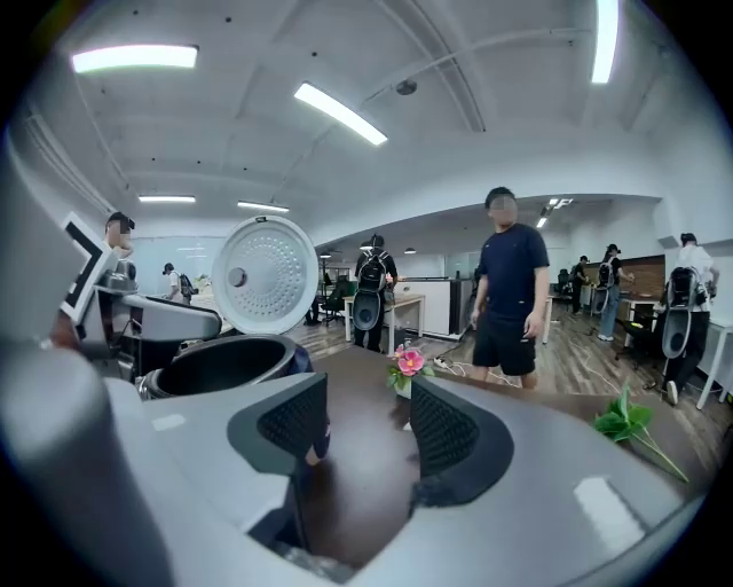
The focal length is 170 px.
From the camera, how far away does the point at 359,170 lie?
3.495m

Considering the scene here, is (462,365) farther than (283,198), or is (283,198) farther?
(283,198)

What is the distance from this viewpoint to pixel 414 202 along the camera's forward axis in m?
2.823

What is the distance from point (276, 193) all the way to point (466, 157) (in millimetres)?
4661

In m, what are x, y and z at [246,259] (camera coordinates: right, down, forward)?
(-0.278, -0.072, 0.339)

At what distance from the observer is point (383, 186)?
319.1 centimetres

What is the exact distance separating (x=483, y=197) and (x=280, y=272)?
9.301 feet

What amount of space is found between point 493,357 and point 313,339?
8.820 feet

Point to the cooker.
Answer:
(223,362)

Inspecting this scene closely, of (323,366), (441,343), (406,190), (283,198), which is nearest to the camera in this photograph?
(323,366)

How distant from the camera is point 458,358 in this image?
1999 mm

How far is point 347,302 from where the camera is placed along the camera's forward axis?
2.745 m

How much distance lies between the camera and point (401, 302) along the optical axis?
2394 mm

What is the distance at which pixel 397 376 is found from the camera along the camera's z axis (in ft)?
1.306

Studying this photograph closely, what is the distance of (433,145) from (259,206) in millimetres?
3843

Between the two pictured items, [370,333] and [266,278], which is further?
[370,333]

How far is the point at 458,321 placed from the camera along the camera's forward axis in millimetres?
2546

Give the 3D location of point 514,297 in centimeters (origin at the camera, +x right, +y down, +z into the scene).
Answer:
(88.1, 3.7, 87.7)
